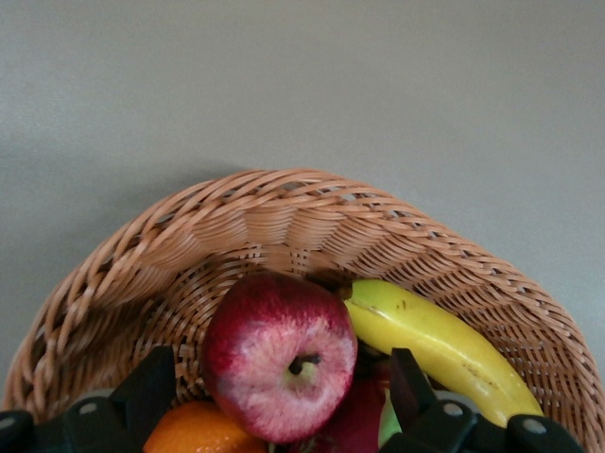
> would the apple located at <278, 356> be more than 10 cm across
no
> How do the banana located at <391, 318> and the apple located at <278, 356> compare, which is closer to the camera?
the apple
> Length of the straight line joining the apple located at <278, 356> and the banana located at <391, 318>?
7.0 cm
